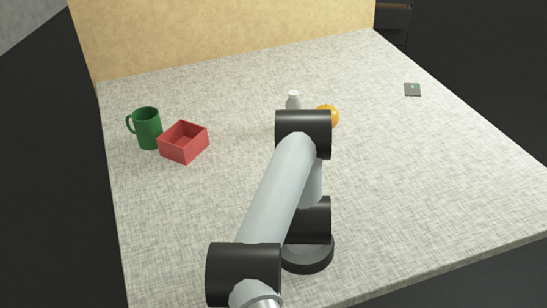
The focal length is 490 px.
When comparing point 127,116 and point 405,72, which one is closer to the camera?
point 127,116

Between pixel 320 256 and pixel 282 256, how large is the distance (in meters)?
0.083

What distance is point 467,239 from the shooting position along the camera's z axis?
1.132m

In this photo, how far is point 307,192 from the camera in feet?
3.317

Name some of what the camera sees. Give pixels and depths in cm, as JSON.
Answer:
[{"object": "mug", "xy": [146, 128], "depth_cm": 139.3}, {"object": "bin", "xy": [181, 139], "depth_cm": 147.6}, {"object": "card", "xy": [412, 89], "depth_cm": 164.5}]

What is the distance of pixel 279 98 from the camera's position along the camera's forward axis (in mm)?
1638

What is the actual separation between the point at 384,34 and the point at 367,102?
1302mm

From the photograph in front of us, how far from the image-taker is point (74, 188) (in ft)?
8.193

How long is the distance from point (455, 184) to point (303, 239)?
498 mm

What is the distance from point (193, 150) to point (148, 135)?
5.60 inches

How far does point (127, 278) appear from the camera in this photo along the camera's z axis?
3.556 ft

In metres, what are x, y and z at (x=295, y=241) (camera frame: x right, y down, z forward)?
(0.047, 0.183, 1.027)

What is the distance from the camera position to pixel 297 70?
1777mm

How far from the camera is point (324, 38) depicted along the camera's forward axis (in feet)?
6.473

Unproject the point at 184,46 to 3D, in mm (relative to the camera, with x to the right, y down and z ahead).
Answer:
(-331, -396, 1801)

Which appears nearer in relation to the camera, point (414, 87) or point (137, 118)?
point (137, 118)

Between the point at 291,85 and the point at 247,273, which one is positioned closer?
the point at 247,273

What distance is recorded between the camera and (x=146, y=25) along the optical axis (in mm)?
1707
